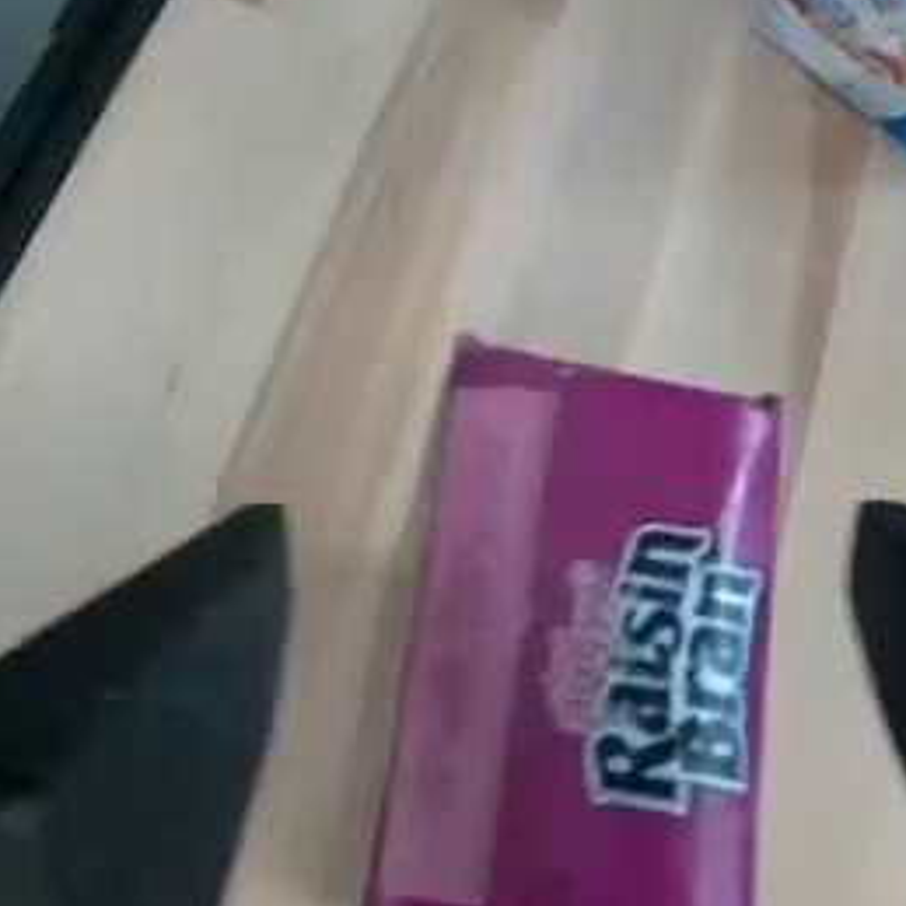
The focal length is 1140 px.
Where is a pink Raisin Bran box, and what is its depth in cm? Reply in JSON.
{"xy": [561, 869], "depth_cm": 11.1}
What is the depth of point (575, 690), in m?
0.118
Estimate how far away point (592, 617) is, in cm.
12.1
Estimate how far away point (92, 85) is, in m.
0.280
